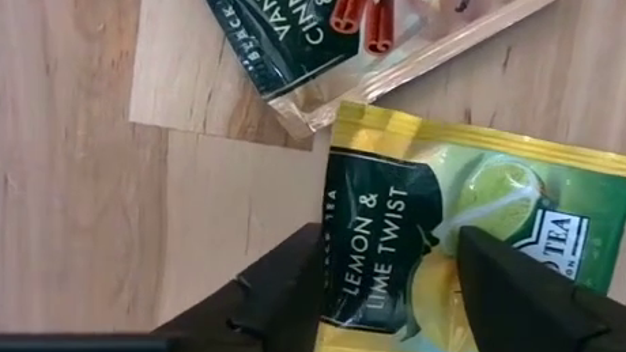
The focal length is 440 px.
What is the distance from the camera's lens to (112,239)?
0.10m

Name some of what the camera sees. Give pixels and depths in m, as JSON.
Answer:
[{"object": "yellow-green lemon sachet", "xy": [436, 296], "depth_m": 0.100}]

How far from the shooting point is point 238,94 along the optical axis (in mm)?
96

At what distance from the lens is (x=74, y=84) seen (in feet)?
0.32

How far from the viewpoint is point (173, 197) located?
0.331 feet

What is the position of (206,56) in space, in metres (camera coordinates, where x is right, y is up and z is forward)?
(-0.022, 0.025, 0.095)

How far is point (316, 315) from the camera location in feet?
0.30

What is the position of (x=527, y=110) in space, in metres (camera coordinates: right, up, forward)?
(0.048, 0.015, 0.094)

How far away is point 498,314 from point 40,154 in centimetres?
10.0

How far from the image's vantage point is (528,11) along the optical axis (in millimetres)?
91

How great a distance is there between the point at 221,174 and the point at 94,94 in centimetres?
3.1

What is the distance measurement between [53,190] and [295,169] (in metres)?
0.05

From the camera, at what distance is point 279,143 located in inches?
3.85

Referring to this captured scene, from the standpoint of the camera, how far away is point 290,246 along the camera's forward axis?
91 millimetres

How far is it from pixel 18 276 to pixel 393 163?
3.43 inches
